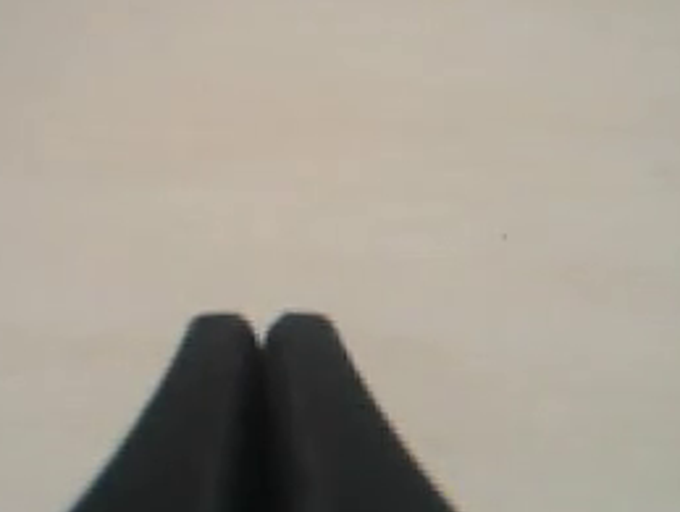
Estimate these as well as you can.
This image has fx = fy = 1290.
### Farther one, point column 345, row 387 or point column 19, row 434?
point column 19, row 434

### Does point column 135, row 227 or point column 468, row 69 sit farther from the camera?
point column 468, row 69

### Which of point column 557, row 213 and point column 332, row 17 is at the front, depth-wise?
point column 557, row 213

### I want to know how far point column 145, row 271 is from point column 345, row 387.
36 cm

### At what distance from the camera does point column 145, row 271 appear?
45 cm

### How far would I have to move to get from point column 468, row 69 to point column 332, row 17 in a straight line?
8 cm

